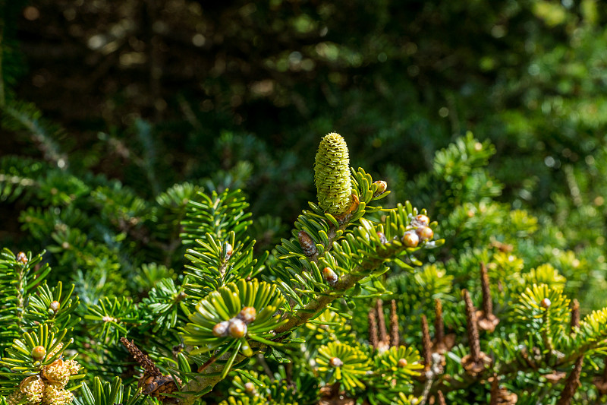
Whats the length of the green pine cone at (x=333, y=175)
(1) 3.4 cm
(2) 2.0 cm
1
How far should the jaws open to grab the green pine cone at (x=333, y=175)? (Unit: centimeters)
1.5 cm
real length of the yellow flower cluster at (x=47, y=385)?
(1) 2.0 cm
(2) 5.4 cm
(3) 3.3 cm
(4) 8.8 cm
3
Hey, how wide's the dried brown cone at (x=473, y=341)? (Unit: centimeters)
0.6 cm
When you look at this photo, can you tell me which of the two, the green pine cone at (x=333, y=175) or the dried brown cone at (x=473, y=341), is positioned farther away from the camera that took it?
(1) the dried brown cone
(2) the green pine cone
1
